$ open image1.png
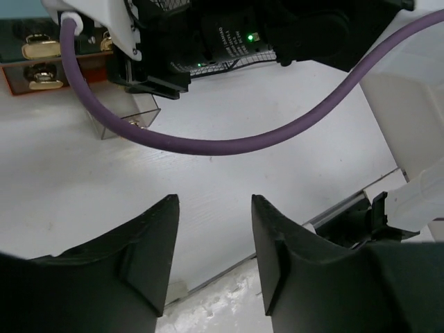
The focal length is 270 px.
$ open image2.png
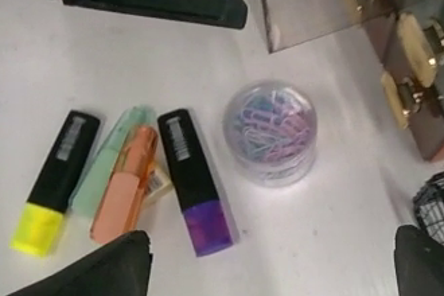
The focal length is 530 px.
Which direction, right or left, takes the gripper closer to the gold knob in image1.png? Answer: left
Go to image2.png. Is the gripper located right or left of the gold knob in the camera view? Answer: left
